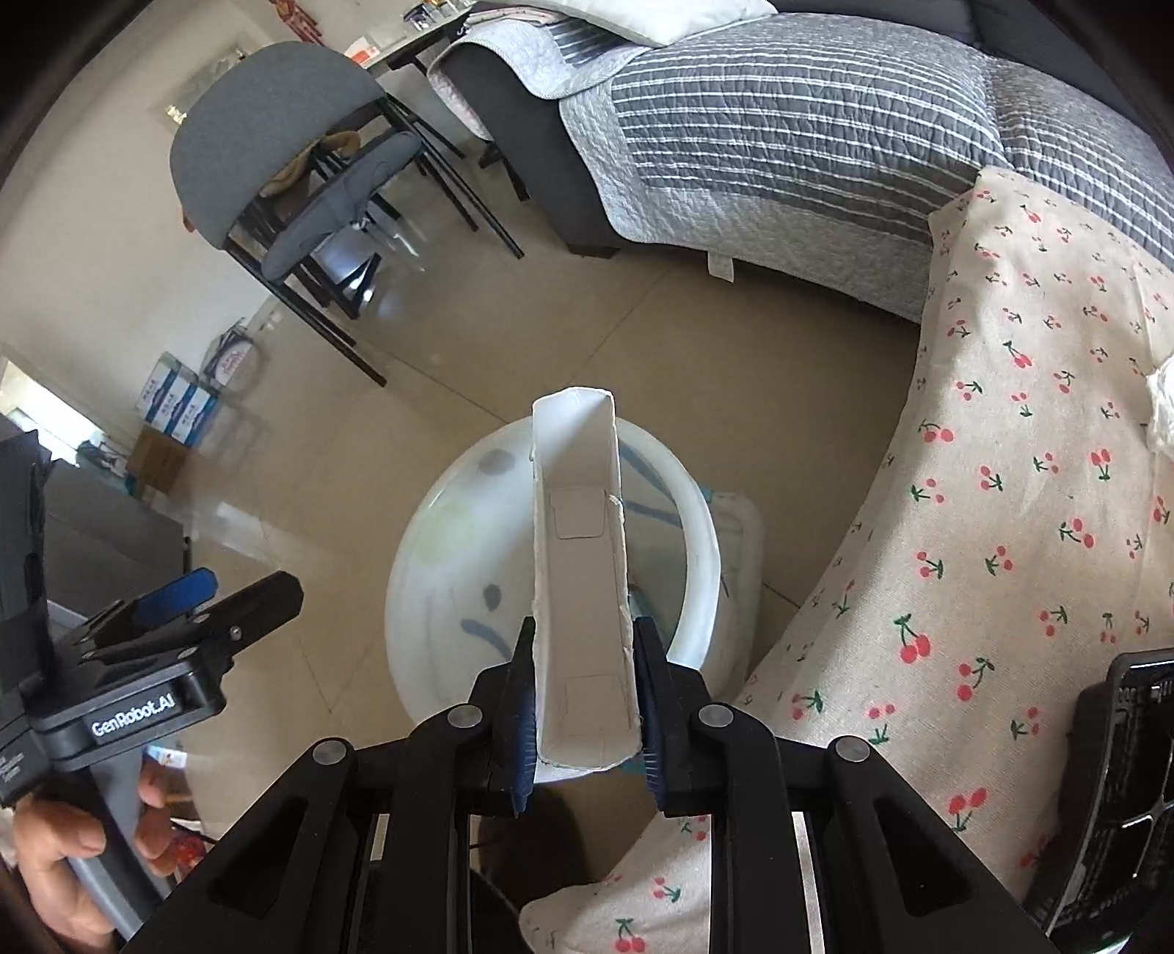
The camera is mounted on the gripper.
Hey, can you tell me whether the bin near (439, 543) is closer to the camera or farther from it than the open white carton box near (579, 579)? farther
Suppose the fingers open to 10 mm. Is the open white carton box near (579, 579) too wide to slip between them? Return a boolean. True
